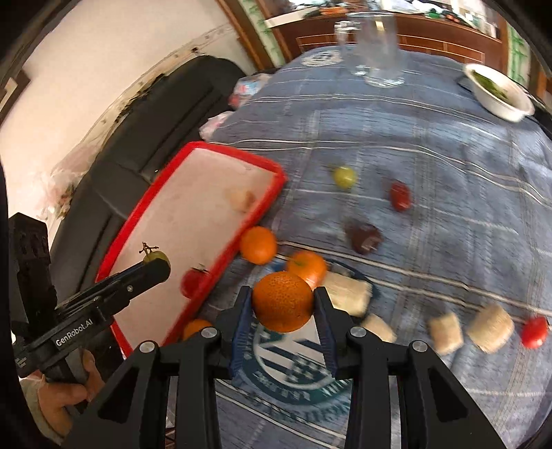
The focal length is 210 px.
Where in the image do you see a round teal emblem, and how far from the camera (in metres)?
[302, 384], 0.149 metres

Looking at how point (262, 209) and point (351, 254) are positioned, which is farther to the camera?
point (262, 209)

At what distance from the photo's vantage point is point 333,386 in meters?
0.140

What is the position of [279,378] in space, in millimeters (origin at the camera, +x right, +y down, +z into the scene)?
(-1, 124, 158)

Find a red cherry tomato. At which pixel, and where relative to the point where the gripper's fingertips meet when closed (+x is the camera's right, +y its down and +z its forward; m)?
(191,282), offset (-0.092, 0.009, 0.070)

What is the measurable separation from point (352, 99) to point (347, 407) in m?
0.410

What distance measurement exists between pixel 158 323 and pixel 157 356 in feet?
0.634

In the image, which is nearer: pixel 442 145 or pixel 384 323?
pixel 384 323

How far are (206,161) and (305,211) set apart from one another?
0.194 meters

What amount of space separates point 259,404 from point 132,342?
0.189m

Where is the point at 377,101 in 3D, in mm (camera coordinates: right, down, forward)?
(156, -221, 266)

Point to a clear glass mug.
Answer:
(376,45)

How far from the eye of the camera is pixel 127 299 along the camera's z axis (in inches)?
4.64

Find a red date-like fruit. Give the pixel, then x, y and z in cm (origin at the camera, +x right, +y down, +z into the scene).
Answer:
(400, 196), at (11.3, -3.9, 17.6)

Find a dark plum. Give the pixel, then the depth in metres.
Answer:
(363, 237), 0.169 metres

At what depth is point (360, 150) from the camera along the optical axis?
0.745 ft

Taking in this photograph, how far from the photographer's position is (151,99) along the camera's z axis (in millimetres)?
733

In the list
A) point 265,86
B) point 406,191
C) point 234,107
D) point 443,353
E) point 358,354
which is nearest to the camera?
point 358,354

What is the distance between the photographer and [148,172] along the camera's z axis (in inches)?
31.00

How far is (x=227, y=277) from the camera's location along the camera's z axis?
0.221m

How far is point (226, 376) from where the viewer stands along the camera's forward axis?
6.4cm

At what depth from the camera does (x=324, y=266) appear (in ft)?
0.559

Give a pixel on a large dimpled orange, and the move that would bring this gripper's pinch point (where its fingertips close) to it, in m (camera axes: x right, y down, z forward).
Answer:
(283, 301), offset (0.000, -0.005, -0.027)
